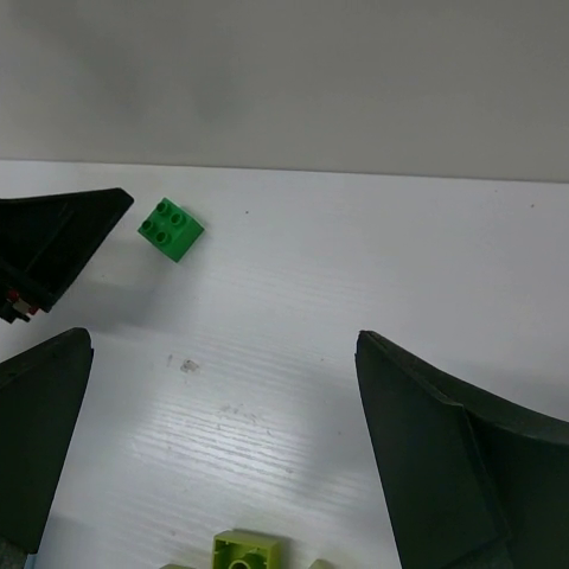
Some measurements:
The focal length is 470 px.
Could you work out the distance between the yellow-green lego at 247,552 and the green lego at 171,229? ~20.3 centimetres
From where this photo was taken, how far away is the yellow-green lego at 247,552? About 24.2 centimetres.
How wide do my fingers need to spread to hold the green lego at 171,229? My estimate is 3.7 centimetres.
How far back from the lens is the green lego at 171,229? 32.3 centimetres from the camera.
